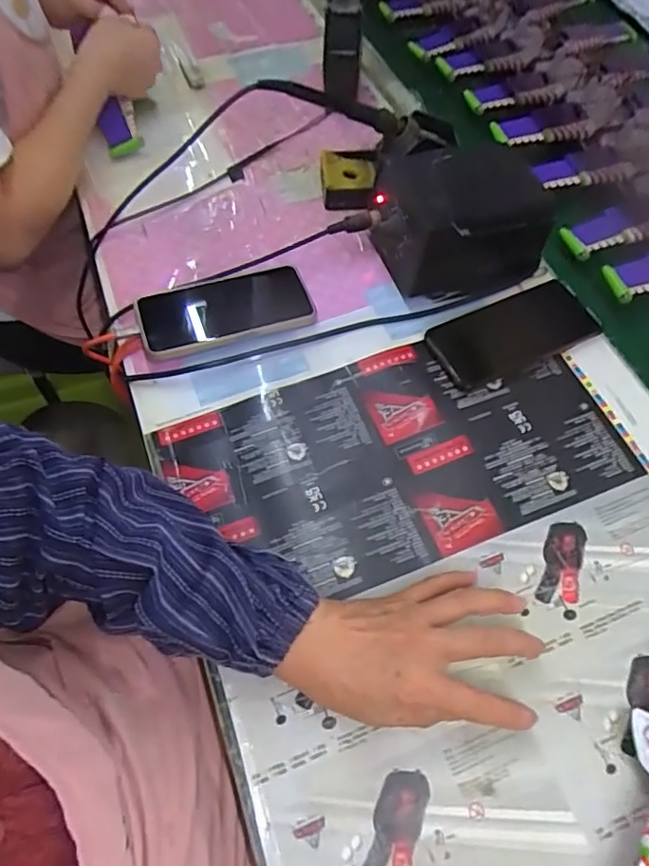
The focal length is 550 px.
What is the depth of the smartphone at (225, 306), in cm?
53.2
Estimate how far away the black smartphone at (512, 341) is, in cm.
53.0
